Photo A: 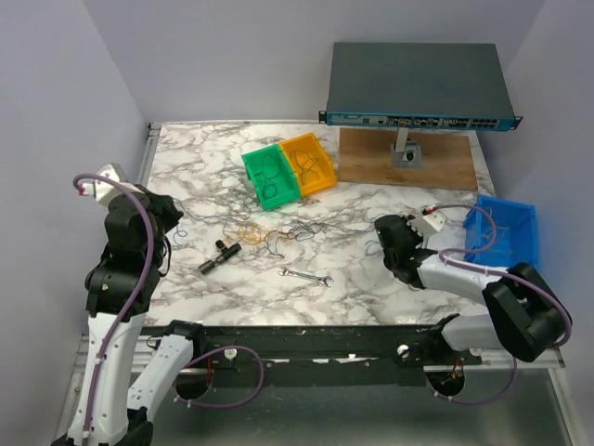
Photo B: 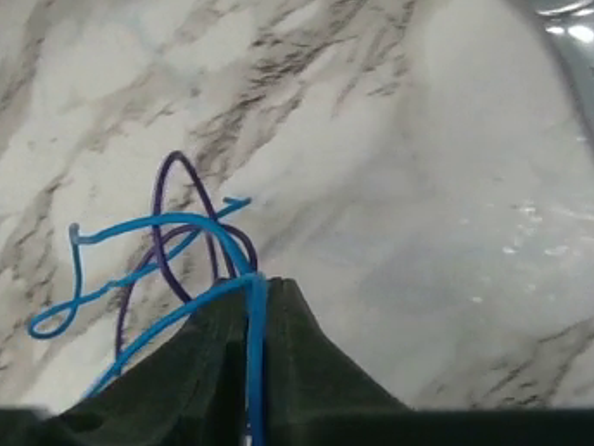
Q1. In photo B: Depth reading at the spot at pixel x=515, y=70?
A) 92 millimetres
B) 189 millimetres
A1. B) 189 millimetres

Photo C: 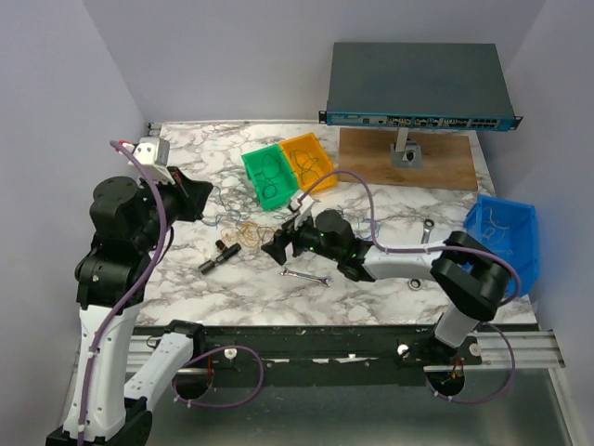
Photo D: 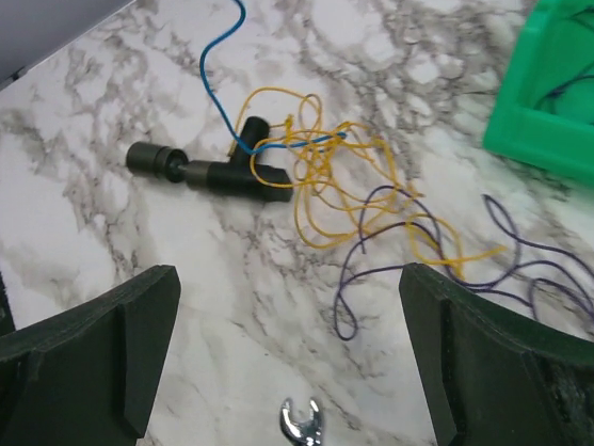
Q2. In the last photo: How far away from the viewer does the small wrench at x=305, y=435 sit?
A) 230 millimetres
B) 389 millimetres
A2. A) 230 millimetres

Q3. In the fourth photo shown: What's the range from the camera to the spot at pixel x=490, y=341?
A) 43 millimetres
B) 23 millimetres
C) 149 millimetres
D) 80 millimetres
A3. D) 80 millimetres

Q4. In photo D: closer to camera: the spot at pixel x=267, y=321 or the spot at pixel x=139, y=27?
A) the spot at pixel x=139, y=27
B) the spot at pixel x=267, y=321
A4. B) the spot at pixel x=267, y=321

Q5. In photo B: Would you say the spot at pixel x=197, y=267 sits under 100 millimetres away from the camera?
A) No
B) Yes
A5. A) No

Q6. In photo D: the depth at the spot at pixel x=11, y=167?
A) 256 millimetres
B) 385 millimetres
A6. B) 385 millimetres

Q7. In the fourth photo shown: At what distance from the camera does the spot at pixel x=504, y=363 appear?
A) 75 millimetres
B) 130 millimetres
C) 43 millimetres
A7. A) 75 millimetres

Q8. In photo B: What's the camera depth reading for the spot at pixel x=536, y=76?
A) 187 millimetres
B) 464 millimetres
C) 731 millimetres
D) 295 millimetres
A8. A) 187 millimetres

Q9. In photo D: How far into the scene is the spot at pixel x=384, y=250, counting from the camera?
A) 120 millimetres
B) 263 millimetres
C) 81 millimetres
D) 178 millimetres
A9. B) 263 millimetres

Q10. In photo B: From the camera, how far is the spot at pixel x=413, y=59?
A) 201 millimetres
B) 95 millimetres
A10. A) 201 millimetres

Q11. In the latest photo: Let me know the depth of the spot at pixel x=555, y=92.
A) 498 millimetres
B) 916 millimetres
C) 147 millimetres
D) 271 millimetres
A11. D) 271 millimetres

